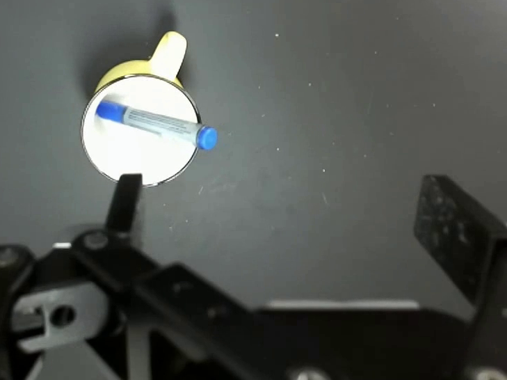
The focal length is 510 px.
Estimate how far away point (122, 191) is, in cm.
14.3
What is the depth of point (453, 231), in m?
0.139
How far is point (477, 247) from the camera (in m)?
0.128
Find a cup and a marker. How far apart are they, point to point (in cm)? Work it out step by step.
Cup: at (140, 84), depth ≈ 39.1 cm
Marker: at (165, 126), depth ≈ 40.1 cm
Difference across the image ≈ 3.7 cm
Depth difference = 40.1 - 39.1 = 1.0 cm
Total distance = √(difference across the image² + depth difference²) = √(3.7² + 1.0²) = 3.8 cm
